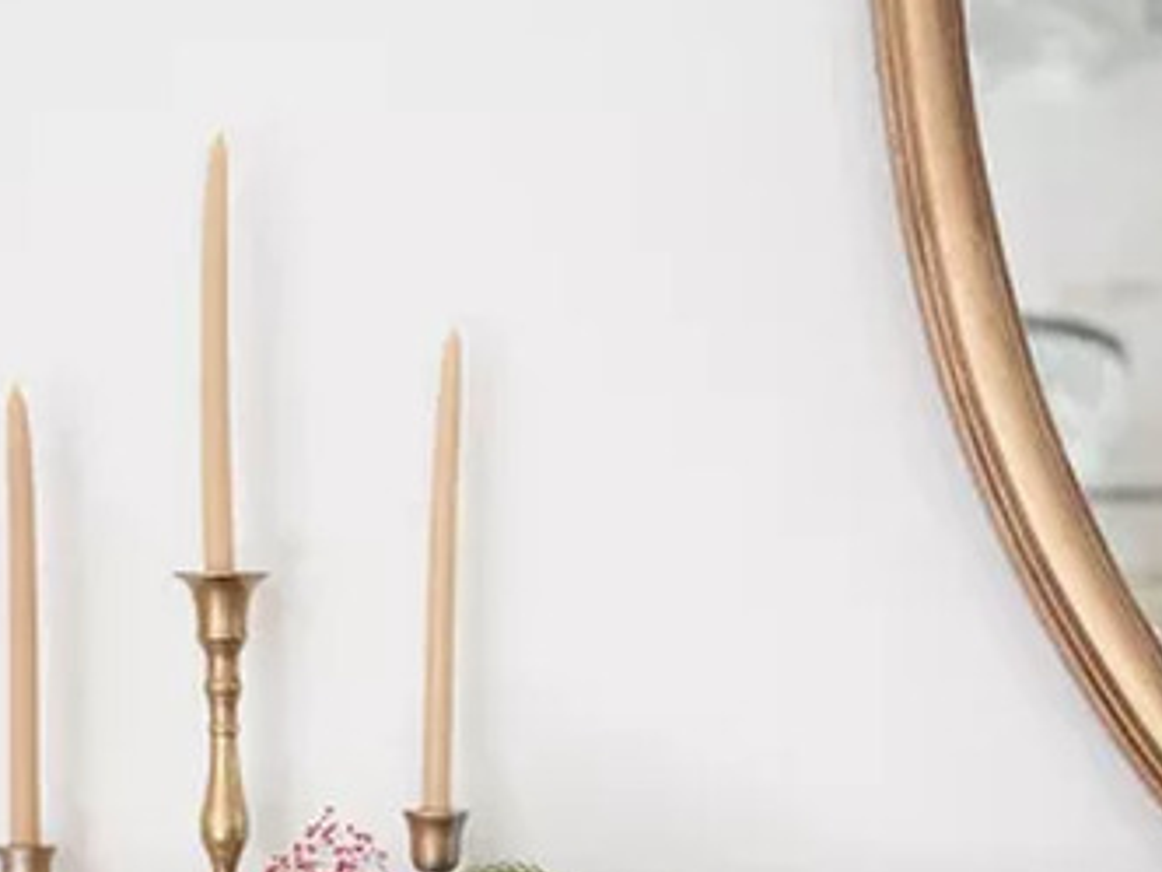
How long would the ivory taper candle at (442, 583) be if I held it up to a ruler? Approx. 0.24 m
What's the distance to the ivory taper candle at (442, 583) from the camera position? Approx. 2.28 m
